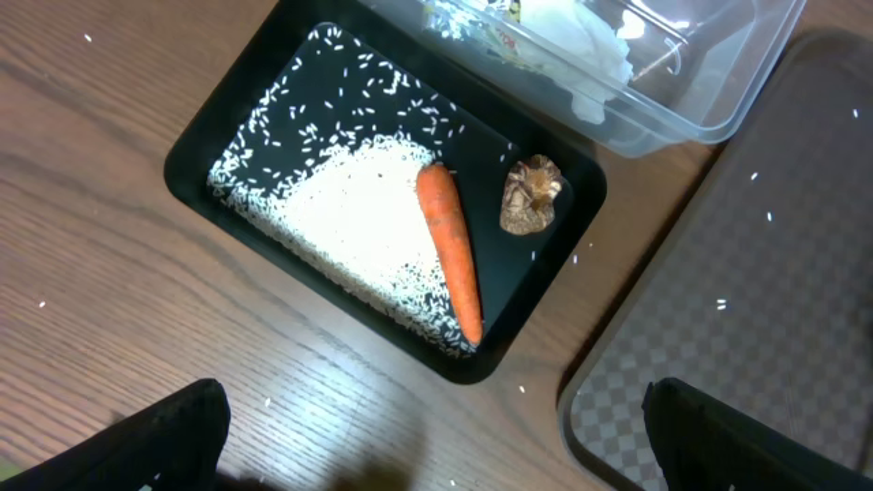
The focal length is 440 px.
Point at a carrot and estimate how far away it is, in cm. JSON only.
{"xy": [434, 186], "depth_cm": 32.5}
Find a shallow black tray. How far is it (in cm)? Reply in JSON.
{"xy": [516, 274], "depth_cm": 34.6}
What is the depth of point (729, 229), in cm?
35.3
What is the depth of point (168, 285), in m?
0.34
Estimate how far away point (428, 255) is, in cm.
34.5
